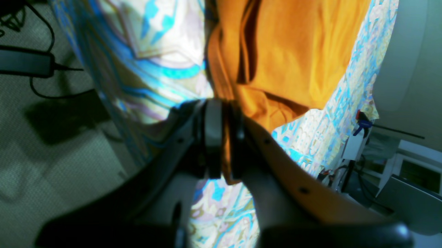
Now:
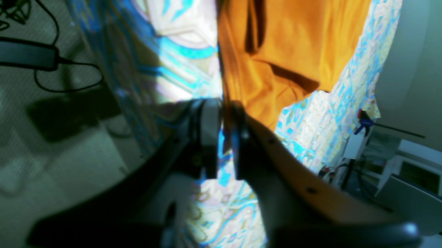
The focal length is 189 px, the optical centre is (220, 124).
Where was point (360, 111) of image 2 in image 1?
[358, 112]
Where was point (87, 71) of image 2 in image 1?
[83, 77]
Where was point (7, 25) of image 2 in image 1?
[2, 33]
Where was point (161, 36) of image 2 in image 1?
[141, 59]
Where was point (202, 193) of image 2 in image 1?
[195, 210]
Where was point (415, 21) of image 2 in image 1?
[412, 20]
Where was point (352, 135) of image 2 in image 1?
[350, 136]
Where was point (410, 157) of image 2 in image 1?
[410, 156]
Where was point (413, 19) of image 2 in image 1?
[409, 19]
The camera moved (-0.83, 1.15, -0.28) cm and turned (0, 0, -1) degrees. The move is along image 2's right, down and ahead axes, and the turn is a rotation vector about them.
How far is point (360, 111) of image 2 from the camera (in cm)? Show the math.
Same point in image 1: (358, 112)
Lens distortion: small
Corrected for the turn = (358, 112) rotated by (0, 0, 1) degrees = (358, 114)
Disparity in y = 114 − 111 = 3 px, too small to triangulate
Depth by eye ≈ 60.2 cm
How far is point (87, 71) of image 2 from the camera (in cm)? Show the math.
Same point in image 1: (83, 77)
Lens distortion: small
Corrected for the turn = (83, 77) rotated by (0, 0, 1) degrees = (84, 75)
Disparity in y = 75 − 71 = 4 px, too small to triangulate
Depth by eye ≈ 69.1 cm
